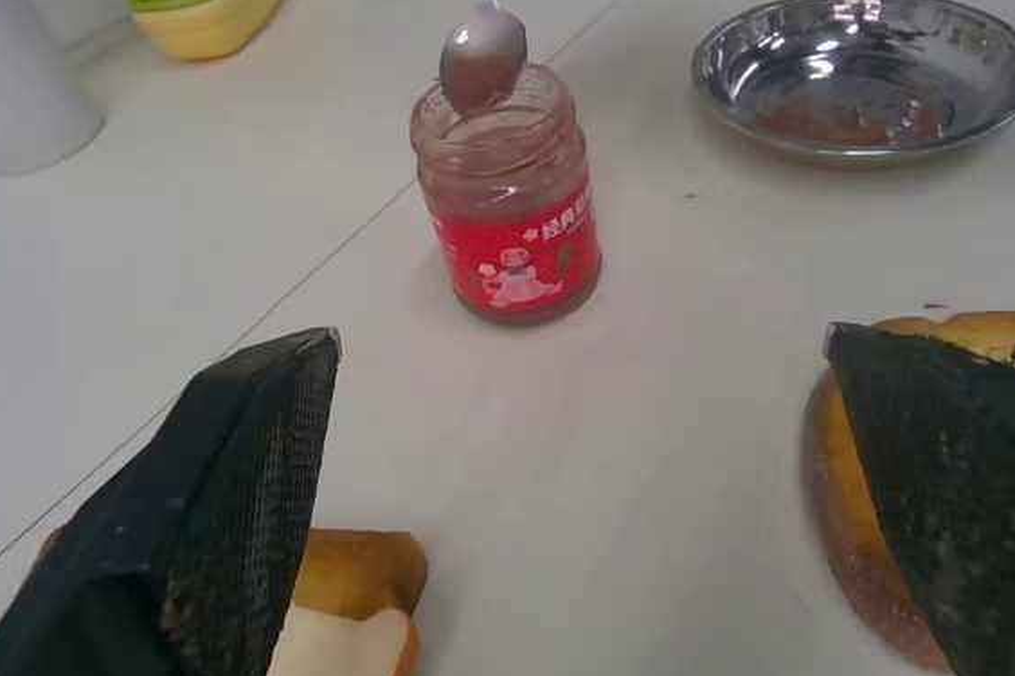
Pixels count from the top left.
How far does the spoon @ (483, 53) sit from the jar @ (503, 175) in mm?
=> About 39 millimeters
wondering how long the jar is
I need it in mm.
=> About 79 millimeters
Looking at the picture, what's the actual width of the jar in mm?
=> About 54 millimeters
